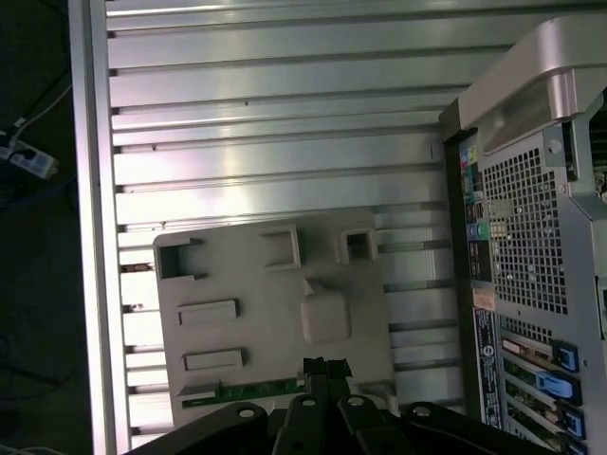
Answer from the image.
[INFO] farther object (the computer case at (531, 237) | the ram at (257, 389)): The ram.
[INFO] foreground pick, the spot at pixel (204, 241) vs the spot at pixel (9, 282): The spot at pixel (204, 241).
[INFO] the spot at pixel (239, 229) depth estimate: 0.366 m.
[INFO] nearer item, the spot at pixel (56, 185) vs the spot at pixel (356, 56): The spot at pixel (356, 56).
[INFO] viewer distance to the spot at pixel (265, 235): 0.355 m.
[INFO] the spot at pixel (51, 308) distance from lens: 1.177 m.
